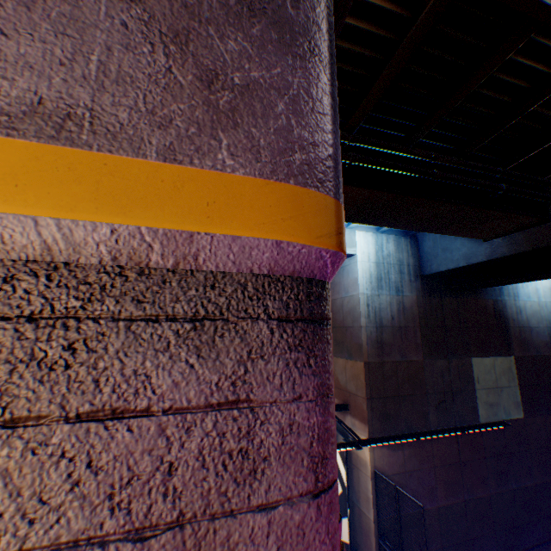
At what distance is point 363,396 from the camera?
11.8m

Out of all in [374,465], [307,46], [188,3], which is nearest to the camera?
[188,3]

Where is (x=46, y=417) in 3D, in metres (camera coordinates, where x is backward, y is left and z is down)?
(-1.02, 0.85, 0.53)

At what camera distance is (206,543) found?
1.10 metres

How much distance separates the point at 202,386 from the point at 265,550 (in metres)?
0.73

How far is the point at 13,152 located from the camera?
1.10m

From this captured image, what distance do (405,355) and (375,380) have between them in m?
2.01

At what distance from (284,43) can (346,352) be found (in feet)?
43.3

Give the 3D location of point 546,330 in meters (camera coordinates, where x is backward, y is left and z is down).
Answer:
(-15.77, -15.50, 3.13)

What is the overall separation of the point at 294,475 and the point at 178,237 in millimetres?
1205

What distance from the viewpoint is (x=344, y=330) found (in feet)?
44.5

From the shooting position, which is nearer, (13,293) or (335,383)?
(13,293)

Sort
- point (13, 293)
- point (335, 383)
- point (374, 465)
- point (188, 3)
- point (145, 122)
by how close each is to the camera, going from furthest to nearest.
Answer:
point (335, 383) > point (374, 465) > point (188, 3) > point (145, 122) > point (13, 293)

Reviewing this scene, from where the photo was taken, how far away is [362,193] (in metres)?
7.17

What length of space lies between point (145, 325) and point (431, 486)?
617 inches

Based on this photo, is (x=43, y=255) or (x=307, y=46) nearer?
(x=43, y=255)

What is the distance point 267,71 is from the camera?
1.55 meters

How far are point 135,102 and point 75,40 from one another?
38 cm

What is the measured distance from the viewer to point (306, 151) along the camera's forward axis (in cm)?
155

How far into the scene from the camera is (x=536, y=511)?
43.3 feet

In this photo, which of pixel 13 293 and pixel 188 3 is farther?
pixel 188 3

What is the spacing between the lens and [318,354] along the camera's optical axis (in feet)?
4.71

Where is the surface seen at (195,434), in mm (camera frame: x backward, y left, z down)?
(-1156, 338, 667)
